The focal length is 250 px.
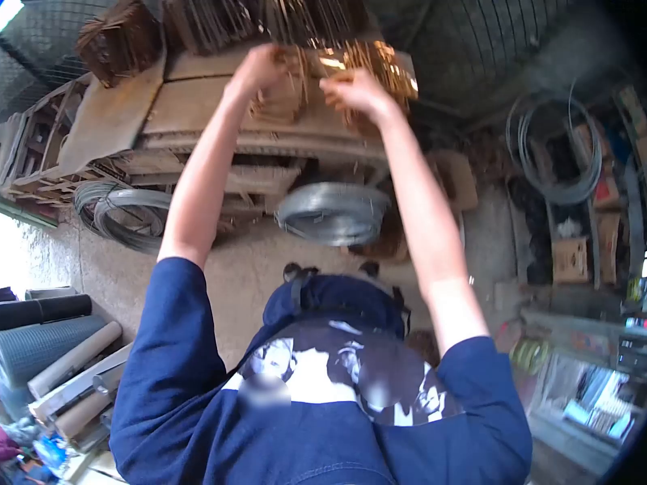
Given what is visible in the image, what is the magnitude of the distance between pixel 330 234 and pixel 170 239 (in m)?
0.757

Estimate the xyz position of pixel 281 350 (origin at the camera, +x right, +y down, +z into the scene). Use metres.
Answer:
(-0.042, 0.115, 0.244)

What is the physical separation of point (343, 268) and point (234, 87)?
134.3 centimetres

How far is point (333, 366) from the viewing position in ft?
0.678

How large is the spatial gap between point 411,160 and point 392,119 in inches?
2.38

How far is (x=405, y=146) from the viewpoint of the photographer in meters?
0.293

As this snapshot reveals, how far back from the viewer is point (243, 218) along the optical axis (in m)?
1.445

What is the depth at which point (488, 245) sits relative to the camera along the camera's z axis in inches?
66.74

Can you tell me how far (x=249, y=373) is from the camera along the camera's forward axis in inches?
7.78

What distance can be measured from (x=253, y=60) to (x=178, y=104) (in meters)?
0.303

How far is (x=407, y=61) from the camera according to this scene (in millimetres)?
524

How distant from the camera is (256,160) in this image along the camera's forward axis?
0.793 metres

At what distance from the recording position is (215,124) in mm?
275

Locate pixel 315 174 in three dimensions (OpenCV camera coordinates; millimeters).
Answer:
(-23, -223, 799)

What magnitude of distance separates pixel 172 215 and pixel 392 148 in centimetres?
29.4

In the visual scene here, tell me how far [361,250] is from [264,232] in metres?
0.591

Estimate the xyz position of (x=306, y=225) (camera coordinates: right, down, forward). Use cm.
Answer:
(-6.6, -6.7, 95.0)

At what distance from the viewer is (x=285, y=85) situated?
1.476 feet
